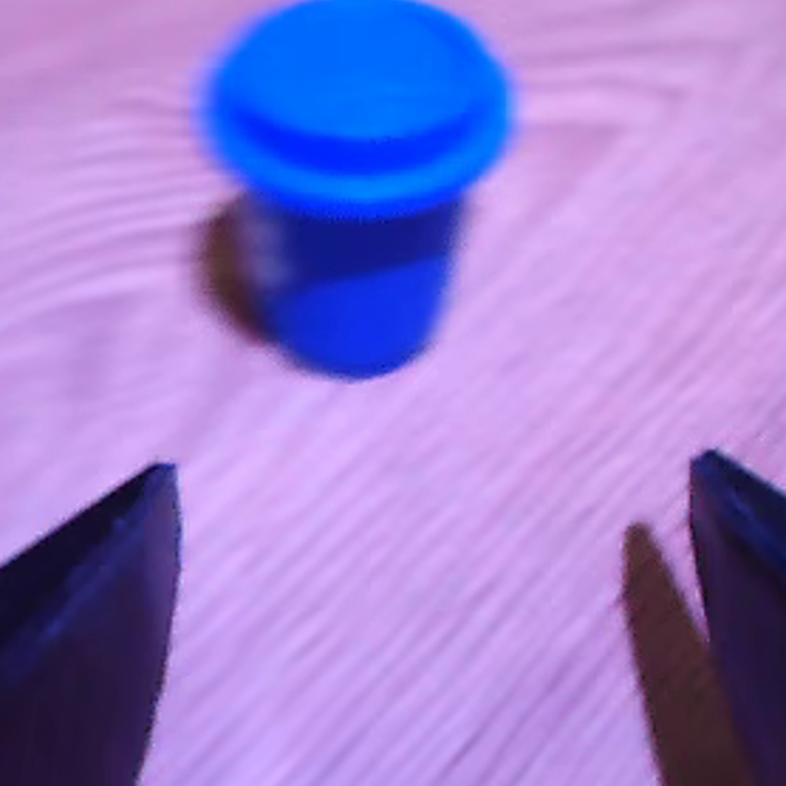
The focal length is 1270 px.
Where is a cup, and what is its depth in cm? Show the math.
Location: (354, 106)
Edges: (208, 125), (460, 220)
Span in the image = √((460 - 208)² + (220 - 125)²) = 269 px
Real span ≈ 3.1 cm
Depth = focal length · real span / span in the image = 1270 · 3.1 / 269 = 14.6 cm
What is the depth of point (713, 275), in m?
0.182
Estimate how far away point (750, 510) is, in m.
0.112
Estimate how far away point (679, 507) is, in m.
0.152
